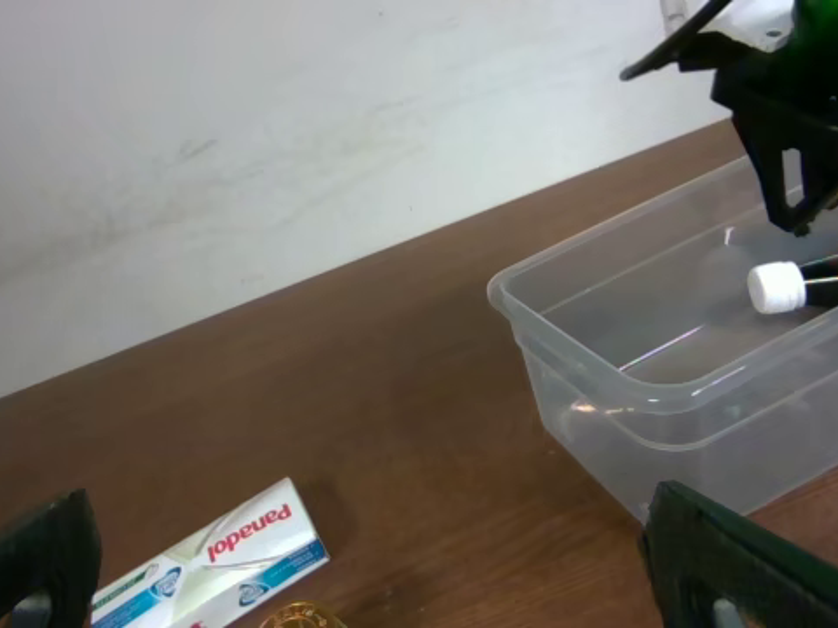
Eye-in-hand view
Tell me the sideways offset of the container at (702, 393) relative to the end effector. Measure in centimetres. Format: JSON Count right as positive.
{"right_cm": 11.1}

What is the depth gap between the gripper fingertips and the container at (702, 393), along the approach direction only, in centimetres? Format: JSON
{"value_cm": 9.0}

